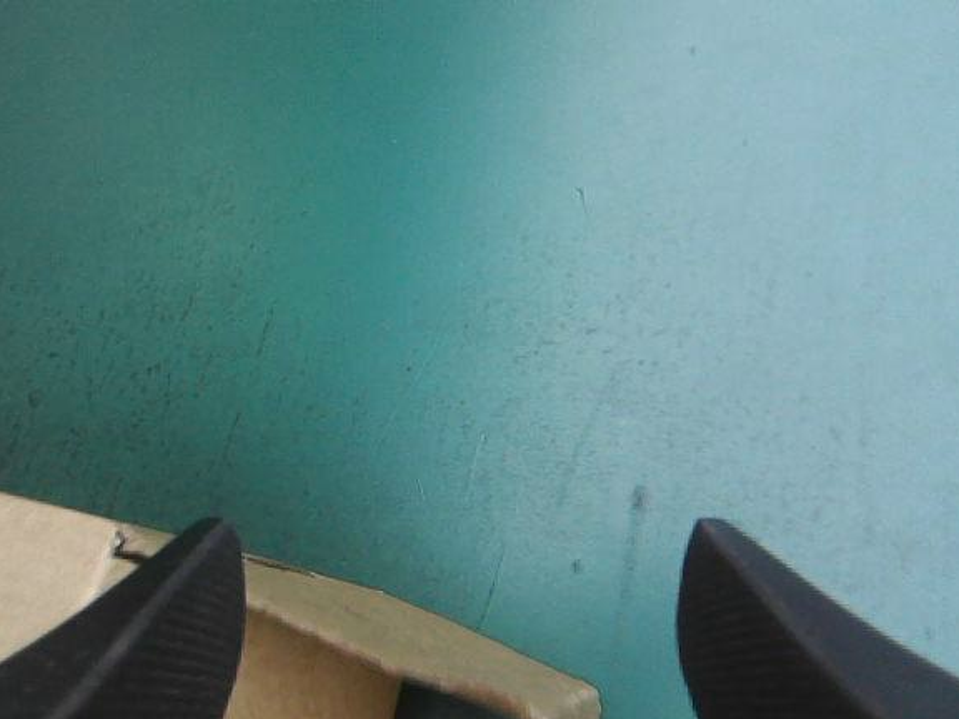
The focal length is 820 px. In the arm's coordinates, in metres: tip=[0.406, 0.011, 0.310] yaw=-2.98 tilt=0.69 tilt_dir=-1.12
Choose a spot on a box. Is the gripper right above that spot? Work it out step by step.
Box: at (367, 698)
Where the gripper would land: (575, 602)
Offset right in the picture ≈ -0.081 m
Offset up in the picture ≈ -0.038 m
Picture right, in the arm's axes = (cos(yaw), sin(yaw)) = (cos(-2.98), sin(-2.98)) = (-0.987, -0.161)
Picture up, in the arm's axes = (-sin(yaw), cos(yaw)) = (0.161, -0.987)
Move = offset right * picture right + offset up * picture up = -0.081 * (-0.987, -0.161) + (-0.038) * (0.161, -0.987) = (0.074, 0.051) m
Target = tip + move = (0.406, 0.011) + (0.074, 0.051) = (0.480, 0.062) m
Length of the move = sqrt(0.074^2 + 0.051^2) = 0.090 m
Lined up (within 0.02 m)? 0.090 >= 0.02, so no
